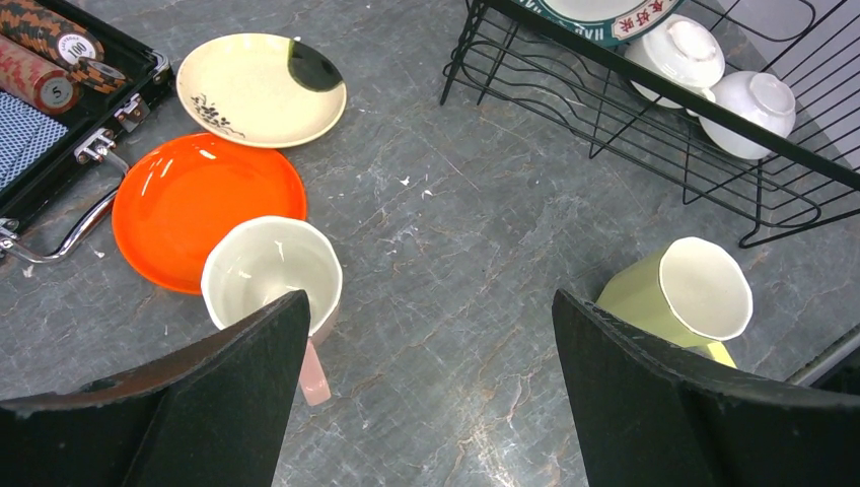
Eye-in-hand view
Turned upside down by a half turn, would the image show the pink mug near x=273, y=258 in its left half?
Answer: No
If a tool sweeps the yellow-green mug near x=700, y=284 rightward in the camera image, does the yellow-green mug near x=700, y=284 get closer to the pink mug near x=273, y=258?
Answer: No
Which image direction, left or right, takes a centred tool toward the orange plate near x=207, y=183?
Answer: Left
Bucketing x into two bins where bin 0 is the left half, which does the orange plate near x=207, y=183 fall in, column 1 or column 0?
Answer: Column 0
